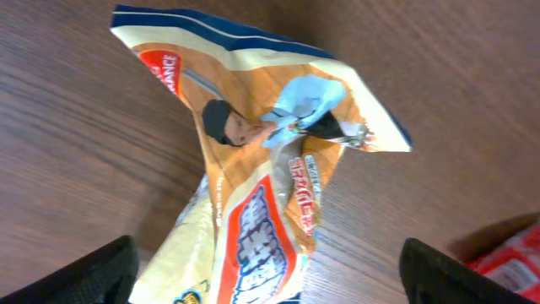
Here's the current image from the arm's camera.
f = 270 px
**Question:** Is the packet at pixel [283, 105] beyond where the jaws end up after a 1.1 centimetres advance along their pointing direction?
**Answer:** yes

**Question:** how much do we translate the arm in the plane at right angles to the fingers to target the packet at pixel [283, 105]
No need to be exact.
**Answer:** right 1 centimetre; up 4 centimetres

